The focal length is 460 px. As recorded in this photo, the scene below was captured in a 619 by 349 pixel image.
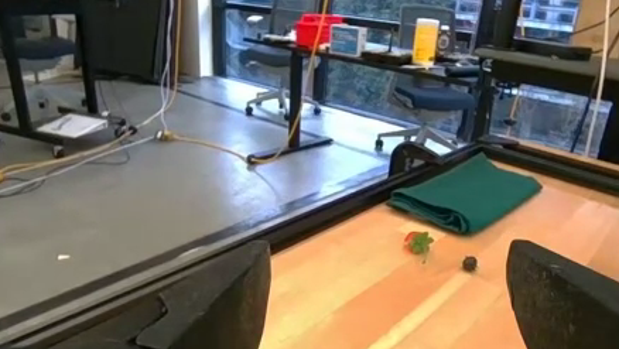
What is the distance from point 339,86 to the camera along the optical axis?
3.966m

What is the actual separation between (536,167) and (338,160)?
2399mm

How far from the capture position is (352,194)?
565 mm

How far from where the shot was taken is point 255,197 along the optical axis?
8.256ft

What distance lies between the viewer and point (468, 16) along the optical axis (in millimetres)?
3284

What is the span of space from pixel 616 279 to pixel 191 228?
1.941m

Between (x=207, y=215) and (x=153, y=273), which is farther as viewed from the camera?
(x=207, y=215)

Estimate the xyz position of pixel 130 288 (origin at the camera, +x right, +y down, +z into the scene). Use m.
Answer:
(-0.141, 0.091, 0.373)

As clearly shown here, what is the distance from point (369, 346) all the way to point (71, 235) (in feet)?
6.716

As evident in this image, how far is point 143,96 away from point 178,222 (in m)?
2.332

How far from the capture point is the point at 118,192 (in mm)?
2497

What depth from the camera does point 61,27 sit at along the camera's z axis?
3.326 metres

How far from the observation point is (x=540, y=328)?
8.5cm

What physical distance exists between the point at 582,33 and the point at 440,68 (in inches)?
41.33

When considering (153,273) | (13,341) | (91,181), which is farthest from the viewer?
(91,181)

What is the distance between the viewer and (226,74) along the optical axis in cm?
481.5

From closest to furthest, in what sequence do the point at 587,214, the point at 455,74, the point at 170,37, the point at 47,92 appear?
the point at 587,214 < the point at 455,74 < the point at 47,92 < the point at 170,37

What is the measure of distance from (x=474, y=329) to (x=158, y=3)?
13.646 ft

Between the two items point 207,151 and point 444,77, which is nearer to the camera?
point 444,77

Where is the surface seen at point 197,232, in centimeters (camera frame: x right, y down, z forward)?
(-51.1, 26.8, 215.0)

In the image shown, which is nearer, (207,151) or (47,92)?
(207,151)

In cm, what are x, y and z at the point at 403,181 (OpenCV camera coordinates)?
(13.1, 1.0, 62.3)

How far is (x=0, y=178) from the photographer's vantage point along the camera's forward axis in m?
2.545
